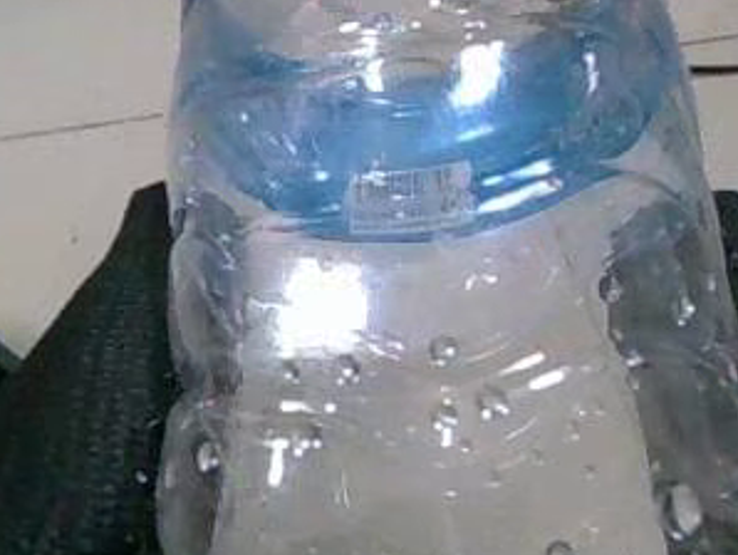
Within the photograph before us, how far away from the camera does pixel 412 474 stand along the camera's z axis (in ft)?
0.224

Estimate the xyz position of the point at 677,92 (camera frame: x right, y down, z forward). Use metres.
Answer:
(0.026, -0.015, 0.083)

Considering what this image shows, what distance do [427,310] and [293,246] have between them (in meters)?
0.011

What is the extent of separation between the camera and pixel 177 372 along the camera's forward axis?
7.2 cm

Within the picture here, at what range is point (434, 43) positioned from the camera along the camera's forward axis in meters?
0.075

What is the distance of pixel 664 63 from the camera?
0.082 m

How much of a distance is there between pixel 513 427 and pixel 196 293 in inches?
0.95

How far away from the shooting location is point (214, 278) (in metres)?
0.073

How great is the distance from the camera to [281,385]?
0.225 feet

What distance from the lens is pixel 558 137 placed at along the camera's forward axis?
0.244ft

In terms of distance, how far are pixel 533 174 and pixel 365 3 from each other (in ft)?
0.062

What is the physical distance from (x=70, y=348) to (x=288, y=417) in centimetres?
1.6

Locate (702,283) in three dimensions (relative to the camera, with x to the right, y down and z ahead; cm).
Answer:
(2.5, 0.0, 7.5)

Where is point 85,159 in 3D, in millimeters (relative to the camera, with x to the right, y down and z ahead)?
(-248, -103, 870)

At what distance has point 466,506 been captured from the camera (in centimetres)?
6.8

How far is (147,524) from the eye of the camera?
6.6 cm
